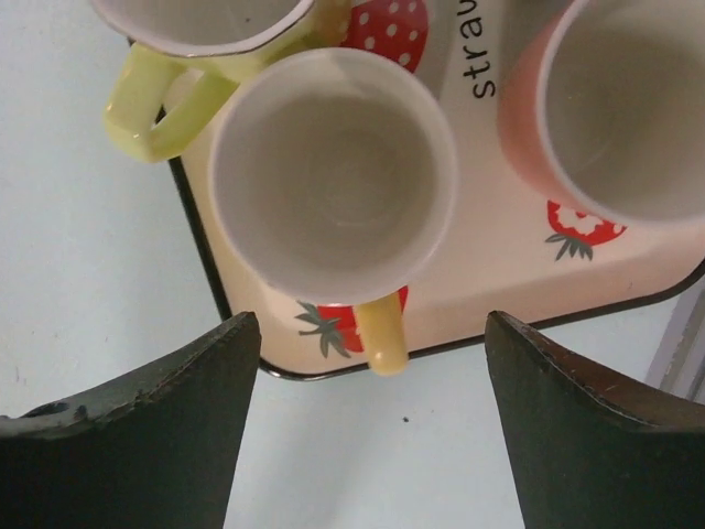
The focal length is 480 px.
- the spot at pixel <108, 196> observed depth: 27cm.
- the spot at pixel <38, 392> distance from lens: 30cm.
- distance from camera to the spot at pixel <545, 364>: 10cm.
